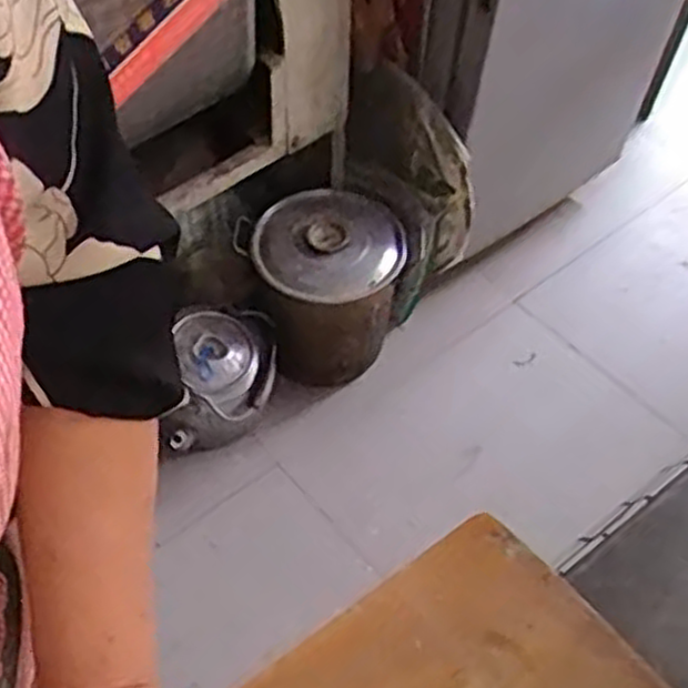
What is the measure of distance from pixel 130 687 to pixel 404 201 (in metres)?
1.289

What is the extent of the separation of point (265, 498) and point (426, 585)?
39.98 inches

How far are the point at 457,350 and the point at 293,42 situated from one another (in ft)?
2.376

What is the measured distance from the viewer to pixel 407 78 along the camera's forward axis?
145.0cm

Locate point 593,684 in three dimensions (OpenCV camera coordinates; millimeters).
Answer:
(135, 186, 464)

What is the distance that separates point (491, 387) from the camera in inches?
68.45

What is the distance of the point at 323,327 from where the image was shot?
1440 mm

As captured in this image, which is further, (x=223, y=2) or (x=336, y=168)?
(x=336, y=168)

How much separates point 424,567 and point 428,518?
1018 mm

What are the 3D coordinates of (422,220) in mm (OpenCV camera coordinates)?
(136, -218, 1574)

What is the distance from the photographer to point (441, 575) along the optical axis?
491 millimetres

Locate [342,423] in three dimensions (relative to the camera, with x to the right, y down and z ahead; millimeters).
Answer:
(-4, 154, 1631)

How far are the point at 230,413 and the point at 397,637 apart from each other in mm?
977

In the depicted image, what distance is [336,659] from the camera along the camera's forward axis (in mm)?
462

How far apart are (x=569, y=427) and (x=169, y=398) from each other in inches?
55.21

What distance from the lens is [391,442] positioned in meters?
1.637

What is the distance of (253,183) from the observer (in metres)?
1.484

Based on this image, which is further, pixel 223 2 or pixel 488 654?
pixel 223 2

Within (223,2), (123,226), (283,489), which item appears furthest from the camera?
(283,489)

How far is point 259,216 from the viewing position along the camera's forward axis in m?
1.500

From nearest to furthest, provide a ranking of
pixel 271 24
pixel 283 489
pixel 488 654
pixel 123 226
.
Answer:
pixel 123 226, pixel 488 654, pixel 271 24, pixel 283 489

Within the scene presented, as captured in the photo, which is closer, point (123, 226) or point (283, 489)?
point (123, 226)

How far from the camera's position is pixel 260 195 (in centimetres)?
149.3
